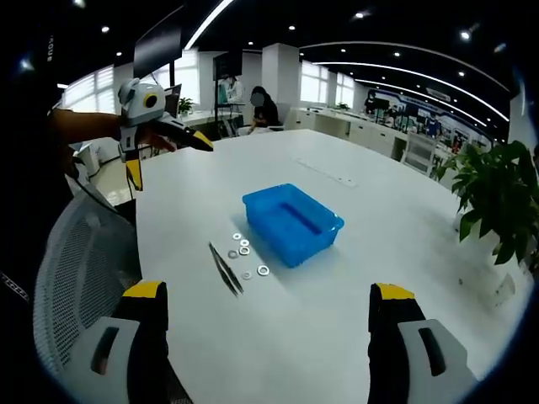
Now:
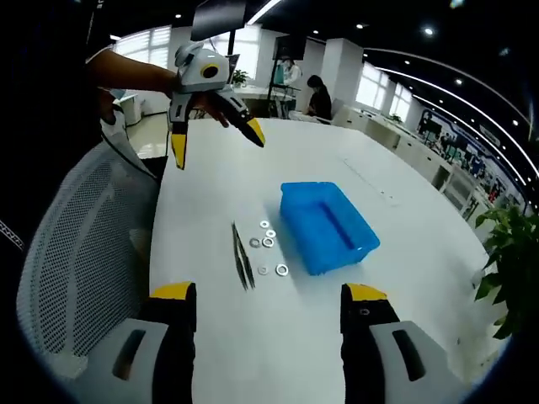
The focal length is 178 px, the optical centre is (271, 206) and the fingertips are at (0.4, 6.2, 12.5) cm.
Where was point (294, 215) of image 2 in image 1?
[260, 220]
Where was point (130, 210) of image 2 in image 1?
[116, 257]
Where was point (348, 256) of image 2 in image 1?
[319, 242]
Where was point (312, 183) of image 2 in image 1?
[271, 189]
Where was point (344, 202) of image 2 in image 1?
[304, 197]
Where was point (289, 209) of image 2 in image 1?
[255, 217]
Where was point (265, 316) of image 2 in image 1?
[260, 314]
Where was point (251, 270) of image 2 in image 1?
[236, 277]
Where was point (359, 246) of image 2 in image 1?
[325, 230]
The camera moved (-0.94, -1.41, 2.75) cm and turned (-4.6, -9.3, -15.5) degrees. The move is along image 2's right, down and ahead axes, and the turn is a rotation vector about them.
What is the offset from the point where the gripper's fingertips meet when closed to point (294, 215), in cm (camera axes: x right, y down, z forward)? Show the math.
In image 1: (260, 220)
Lens distortion: too large to triangulate
Depth by eye ≈ 28.1 cm
Right of the camera = (x - centre x) · depth / focal length = (294 - 271) · 28.1 / 178 = 3.6 cm
Down from the camera = (y - centre y) · depth / focal length = (215 - 206) · 28.1 / 178 = 1.4 cm
From the fingertips = (right, down, depth) - fingertips = (3.6, 1.4, 28.1) - (0.4, 6.2, 12.5) = (3.2, -4.8, 15.6) cm
Would closing now pinch that exact spot? no
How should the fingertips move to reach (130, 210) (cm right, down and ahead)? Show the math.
In image 1: (116, 257)
Lens distortion: too large to triangulate
Depth by eye ≈ 22.7 cm
Right of the camera ≈ -23.4 cm
Down from the camera ≈ 0.7 cm
From the fingertips = (right, down, depth) - fingertips = (-23.4, 0.7, 22.7) - (0.4, 6.2, 12.5) = (-23.8, -5.5, 10.2) cm
Would closing now pinch that exact spot? no
